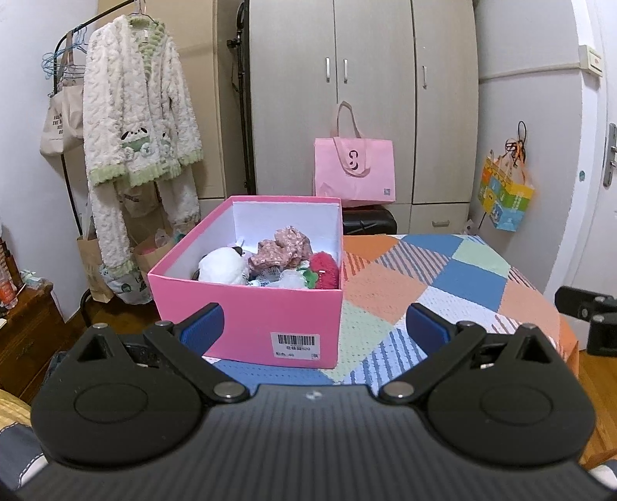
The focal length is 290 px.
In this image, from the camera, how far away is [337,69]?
985mm

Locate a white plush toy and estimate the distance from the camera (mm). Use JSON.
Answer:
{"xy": [224, 266], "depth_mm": 363}

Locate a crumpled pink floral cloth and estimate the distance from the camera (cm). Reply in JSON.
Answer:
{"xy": [284, 251], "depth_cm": 39.8}

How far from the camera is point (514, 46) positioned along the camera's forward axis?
706 mm

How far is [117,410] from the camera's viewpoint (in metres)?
0.047

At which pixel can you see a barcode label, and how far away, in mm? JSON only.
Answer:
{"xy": [295, 346], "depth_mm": 283}

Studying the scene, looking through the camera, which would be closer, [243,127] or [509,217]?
[509,217]

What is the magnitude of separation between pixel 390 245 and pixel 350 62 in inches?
33.09

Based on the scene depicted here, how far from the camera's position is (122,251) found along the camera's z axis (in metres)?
0.848

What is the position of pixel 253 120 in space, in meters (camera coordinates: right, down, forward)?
(-0.223, -0.516, 1.060)

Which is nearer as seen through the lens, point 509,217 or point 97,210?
point 97,210

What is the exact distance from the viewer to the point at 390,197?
1.067 metres

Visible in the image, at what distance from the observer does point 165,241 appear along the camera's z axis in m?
1.129

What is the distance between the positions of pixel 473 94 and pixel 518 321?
1.176m

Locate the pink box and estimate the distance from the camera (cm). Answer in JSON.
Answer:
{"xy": [247, 309], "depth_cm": 26.6}

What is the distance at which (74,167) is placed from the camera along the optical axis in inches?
40.68

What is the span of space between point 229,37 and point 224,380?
1.509 meters

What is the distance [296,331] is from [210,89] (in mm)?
1193

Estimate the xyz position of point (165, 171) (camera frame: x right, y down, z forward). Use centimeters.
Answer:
(-52.5, -28.3, 93.7)

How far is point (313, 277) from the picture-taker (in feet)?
1.179
